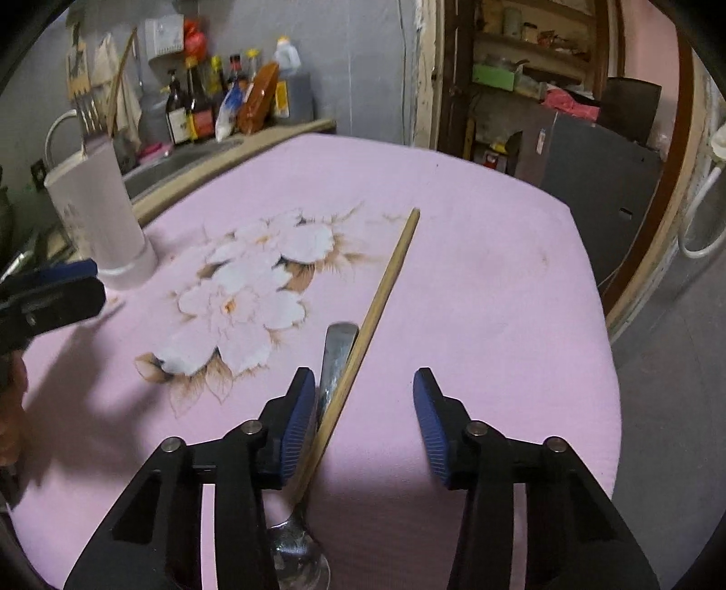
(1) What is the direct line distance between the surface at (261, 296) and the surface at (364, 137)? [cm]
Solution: 60.8 centimetres
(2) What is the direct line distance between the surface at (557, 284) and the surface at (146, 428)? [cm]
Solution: 29.3 centimetres
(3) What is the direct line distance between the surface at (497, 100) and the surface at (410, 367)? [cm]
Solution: 187.3 centimetres
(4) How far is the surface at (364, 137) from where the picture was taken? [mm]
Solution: 616 millimetres
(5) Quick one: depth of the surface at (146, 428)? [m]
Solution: 0.109 metres
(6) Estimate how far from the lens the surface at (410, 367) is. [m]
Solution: 0.140 metres
